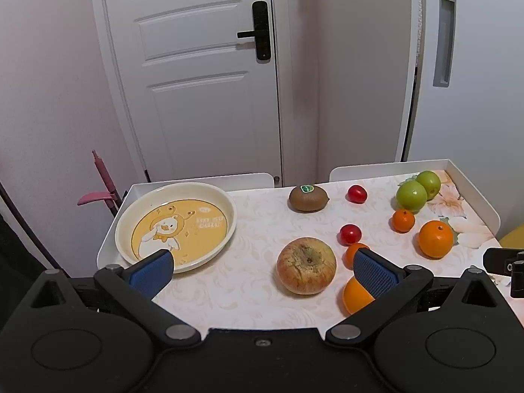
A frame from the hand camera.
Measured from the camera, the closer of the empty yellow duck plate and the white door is the empty yellow duck plate.
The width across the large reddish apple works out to 2.7 inches.
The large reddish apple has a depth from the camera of 11.9 inches.
